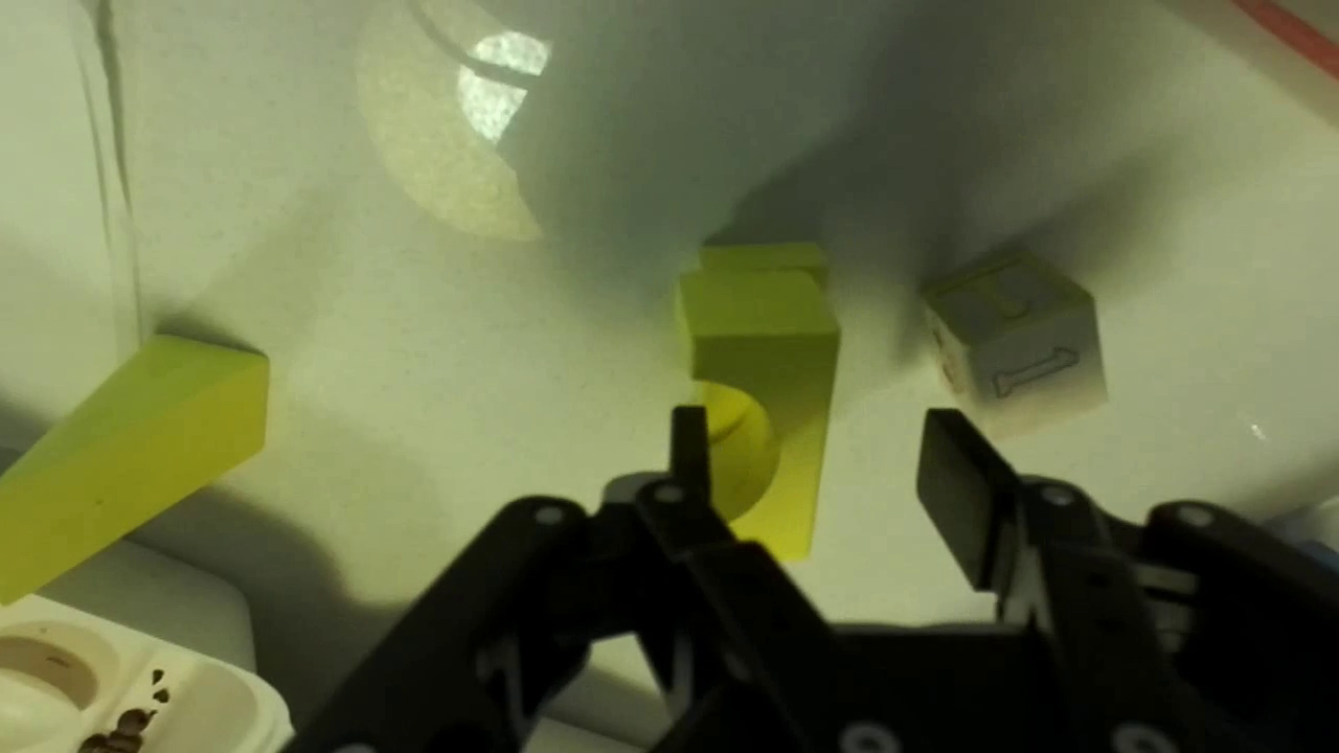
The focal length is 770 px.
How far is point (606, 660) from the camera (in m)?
0.258
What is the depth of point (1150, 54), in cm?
16.9
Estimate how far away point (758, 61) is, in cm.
16.2
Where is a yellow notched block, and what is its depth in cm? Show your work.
Location: (164, 427)
Opposite edges: (84, 401), (154, 515)
Apparent size = √((154 − 84)² + (515 − 401)²) = 134 px
Actual size ≈ 2.9 cm
Depth = focal length × actual size ÷ apparent size = 770 × 2.9 ÷ 134 = 16.7 cm
